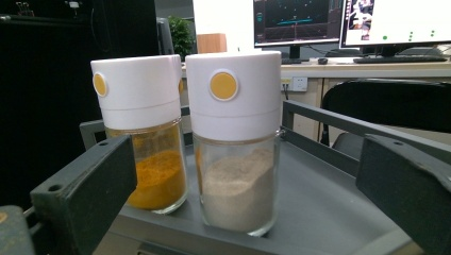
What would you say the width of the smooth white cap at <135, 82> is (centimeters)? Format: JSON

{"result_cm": 6.0}

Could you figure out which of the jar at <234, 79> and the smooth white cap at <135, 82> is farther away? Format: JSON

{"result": "smooth white cap"}

